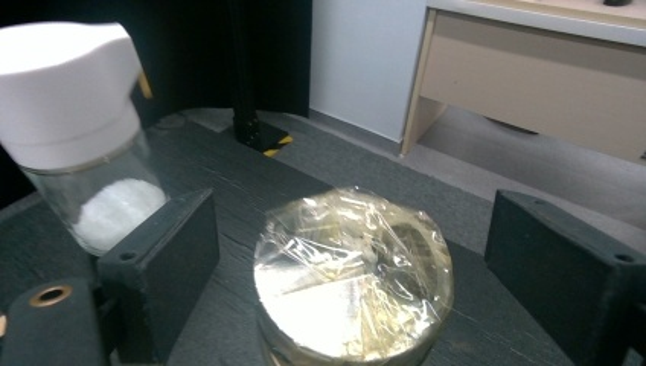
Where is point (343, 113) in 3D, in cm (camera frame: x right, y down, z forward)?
(11.7, -39.1, 185.9)

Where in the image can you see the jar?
(351, 278)

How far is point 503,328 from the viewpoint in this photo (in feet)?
0.664

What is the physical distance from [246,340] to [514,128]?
7.068 ft

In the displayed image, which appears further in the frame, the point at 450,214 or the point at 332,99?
the point at 332,99

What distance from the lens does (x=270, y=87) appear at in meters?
1.673

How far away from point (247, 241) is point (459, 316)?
0.153 metres

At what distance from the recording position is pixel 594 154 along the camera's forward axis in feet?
5.755

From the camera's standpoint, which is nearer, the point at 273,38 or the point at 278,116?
the point at 273,38

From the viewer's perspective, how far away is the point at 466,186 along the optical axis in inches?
61.94

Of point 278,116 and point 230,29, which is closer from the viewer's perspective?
point 230,29

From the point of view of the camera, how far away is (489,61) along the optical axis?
128.2 cm

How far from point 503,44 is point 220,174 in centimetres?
129.1

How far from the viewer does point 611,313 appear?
2.55 inches

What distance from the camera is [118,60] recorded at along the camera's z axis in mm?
141

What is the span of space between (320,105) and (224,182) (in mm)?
1696

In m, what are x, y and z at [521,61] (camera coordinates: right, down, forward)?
(0.731, -0.447, 1.211)

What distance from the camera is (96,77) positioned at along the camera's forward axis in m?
0.134
